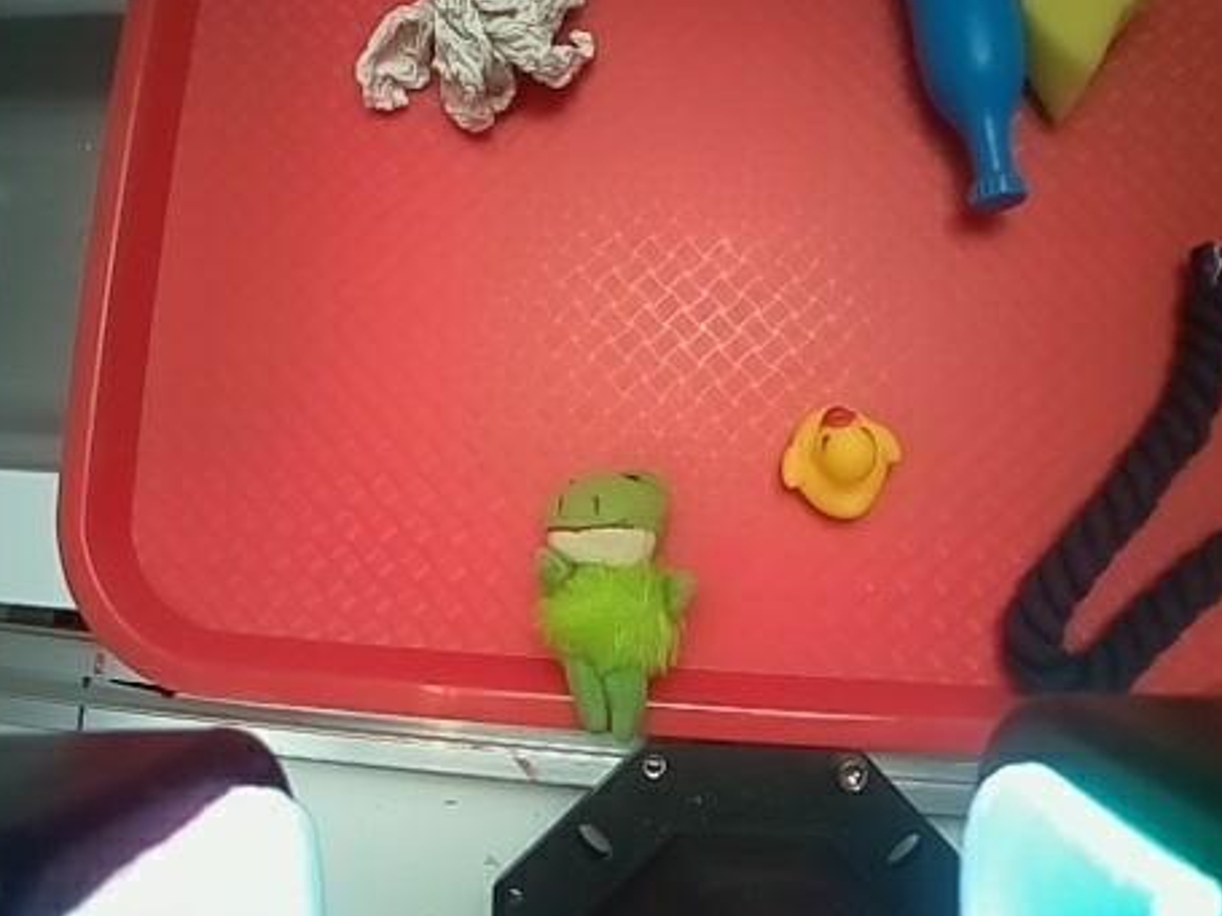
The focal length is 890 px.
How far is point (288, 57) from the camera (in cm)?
30.6
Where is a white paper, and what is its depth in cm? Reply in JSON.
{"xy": [474, 38], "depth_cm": 27.5}
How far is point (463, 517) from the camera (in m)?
0.29
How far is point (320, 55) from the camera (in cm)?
30.5
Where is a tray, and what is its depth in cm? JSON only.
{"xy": [468, 345], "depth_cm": 29.3}
